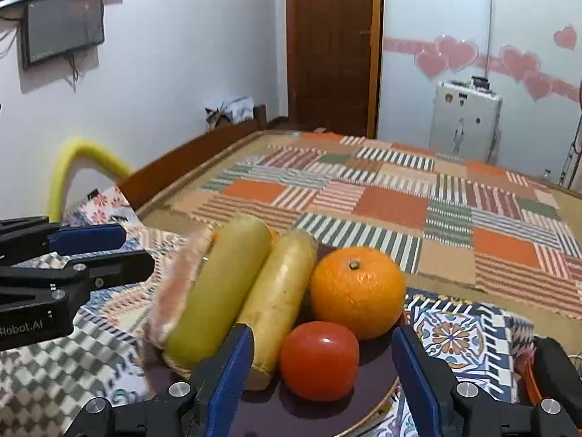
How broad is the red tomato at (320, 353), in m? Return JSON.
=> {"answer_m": 0.044}
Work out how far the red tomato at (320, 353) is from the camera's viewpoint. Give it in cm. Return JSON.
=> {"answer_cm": 15.3}
